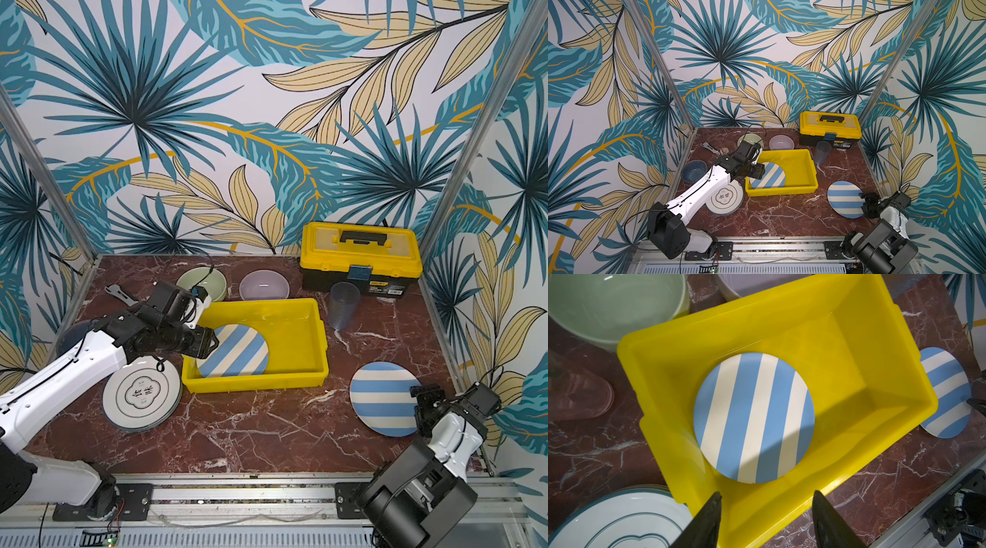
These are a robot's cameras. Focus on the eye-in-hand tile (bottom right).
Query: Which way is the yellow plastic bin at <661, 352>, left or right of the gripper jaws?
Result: left
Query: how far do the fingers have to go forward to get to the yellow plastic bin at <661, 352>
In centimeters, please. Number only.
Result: 13.0
